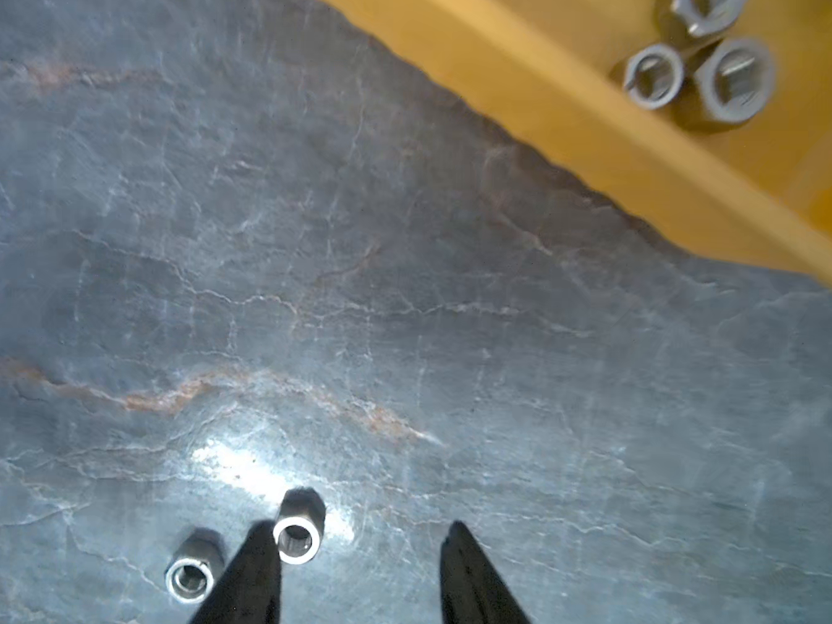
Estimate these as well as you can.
Query: Where's the hex nut at (648, 74) relative to the claw, left or right?
Result: That's right.
Query: Compute the depth of the hex nut at (648, 74) in camera coordinates. Answer in centimeters.
Result: The hex nut at (648, 74) sits about 13.9 centimetres away.
Query: In the wrist-mounted camera's picture, how far above or below the tool's aim does the hex nut at (648, 74) appear? Answer in centimeters.
Result: The hex nut at (648, 74) is 9.3 centimetres up.
